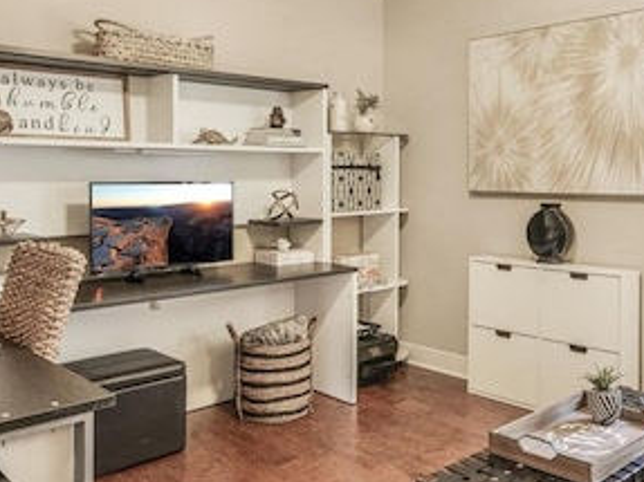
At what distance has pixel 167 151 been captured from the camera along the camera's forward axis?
3.66m

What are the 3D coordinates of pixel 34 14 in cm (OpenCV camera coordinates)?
(-130, -106, 333)

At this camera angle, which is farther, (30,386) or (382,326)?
(382,326)

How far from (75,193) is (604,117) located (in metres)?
2.67

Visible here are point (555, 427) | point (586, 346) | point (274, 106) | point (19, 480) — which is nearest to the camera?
point (19, 480)

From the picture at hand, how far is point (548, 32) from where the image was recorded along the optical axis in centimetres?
359

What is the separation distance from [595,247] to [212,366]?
219cm

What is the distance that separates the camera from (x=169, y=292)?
3.20 m

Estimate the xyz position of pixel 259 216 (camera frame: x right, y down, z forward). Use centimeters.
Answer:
(-35, -16, 413)

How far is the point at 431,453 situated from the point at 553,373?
0.84 m

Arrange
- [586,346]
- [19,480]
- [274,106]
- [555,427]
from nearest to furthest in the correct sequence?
1. [19,480]
2. [555,427]
3. [586,346]
4. [274,106]

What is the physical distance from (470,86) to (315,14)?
3.57 ft

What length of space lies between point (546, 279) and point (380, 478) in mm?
1357

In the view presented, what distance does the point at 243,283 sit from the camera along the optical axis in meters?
3.42

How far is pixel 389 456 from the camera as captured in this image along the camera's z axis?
3.20 m

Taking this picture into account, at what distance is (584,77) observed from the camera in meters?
3.45

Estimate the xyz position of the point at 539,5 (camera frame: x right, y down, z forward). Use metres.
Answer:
(1.23, -1.33, 3.64)

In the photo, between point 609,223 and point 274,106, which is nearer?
point 609,223

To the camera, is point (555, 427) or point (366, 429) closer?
point (555, 427)

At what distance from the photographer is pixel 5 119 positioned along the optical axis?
3089 mm

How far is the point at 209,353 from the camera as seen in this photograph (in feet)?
13.0

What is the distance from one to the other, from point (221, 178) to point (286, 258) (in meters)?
0.58

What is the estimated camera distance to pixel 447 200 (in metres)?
4.30
